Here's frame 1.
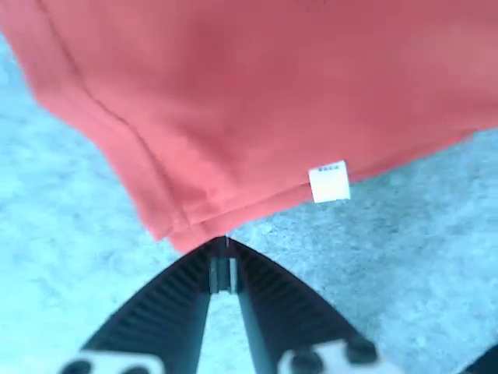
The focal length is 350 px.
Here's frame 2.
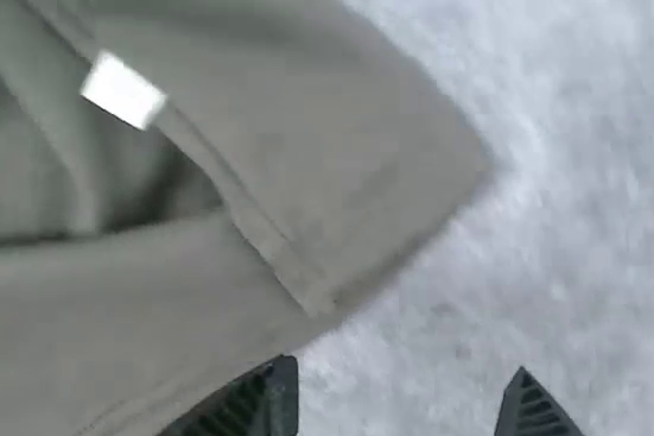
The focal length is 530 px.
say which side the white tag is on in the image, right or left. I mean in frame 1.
Right
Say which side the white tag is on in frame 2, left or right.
Left
